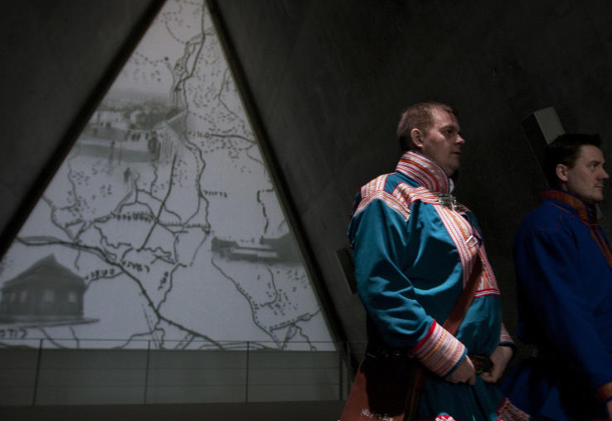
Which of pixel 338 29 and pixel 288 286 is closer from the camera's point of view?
pixel 338 29

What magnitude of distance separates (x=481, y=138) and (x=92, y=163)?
3704 millimetres

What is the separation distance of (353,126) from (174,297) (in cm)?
239

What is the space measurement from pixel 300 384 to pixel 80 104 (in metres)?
3.31

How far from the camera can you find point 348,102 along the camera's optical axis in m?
3.07

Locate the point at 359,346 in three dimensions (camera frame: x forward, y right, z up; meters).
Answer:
(4.54, 0.49, -1.26)

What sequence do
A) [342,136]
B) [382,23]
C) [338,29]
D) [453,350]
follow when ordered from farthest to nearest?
[342,136] → [338,29] → [382,23] → [453,350]

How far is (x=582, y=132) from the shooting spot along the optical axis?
5.26 feet

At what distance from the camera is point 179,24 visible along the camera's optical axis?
5.28m

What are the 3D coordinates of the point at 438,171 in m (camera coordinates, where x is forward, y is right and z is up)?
(1.07, 0.28, 0.08)

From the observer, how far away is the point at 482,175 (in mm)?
2137

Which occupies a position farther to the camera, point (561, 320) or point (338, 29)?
point (338, 29)

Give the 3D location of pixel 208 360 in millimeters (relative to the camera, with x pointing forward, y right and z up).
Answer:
(4417, -878, -1348)

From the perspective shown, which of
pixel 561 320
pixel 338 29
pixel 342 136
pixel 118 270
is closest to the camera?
pixel 561 320

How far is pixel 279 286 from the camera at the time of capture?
477 cm

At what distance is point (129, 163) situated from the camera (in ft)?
15.4

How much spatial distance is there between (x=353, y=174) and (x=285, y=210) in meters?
1.61

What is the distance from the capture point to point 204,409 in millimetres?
3935

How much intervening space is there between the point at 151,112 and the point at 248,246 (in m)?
1.64

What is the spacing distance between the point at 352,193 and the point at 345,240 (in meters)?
0.57

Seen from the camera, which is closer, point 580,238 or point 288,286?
point 580,238

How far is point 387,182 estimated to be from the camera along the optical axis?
102 cm

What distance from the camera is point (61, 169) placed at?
4.51 metres
